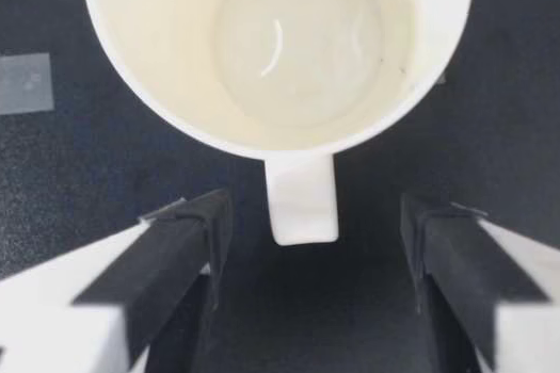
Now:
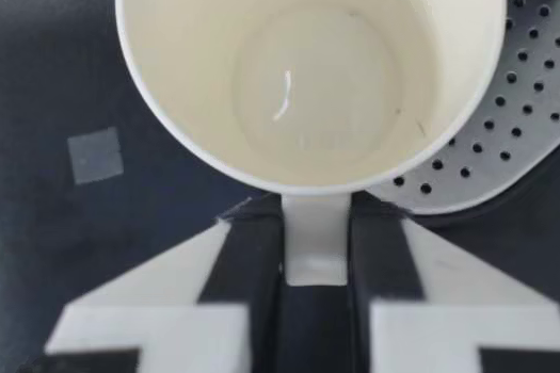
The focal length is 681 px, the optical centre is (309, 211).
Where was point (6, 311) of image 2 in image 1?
out of view
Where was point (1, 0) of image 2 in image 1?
out of view
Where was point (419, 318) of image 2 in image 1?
moved
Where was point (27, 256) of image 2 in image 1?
out of view
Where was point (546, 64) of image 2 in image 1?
out of view
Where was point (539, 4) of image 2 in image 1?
out of view
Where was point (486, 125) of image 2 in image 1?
out of view
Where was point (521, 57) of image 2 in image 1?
out of view
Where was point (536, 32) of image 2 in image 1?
out of view
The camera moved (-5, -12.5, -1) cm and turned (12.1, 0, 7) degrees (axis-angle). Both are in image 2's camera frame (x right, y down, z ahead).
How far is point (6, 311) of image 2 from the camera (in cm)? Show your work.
Match in image 1: out of view, so can't triangulate
Estimated depth ≈ 25.3 cm
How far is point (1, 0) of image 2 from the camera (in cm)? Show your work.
Match in image 1: out of view, so can't triangulate
Estimated depth ≈ 27.3 cm
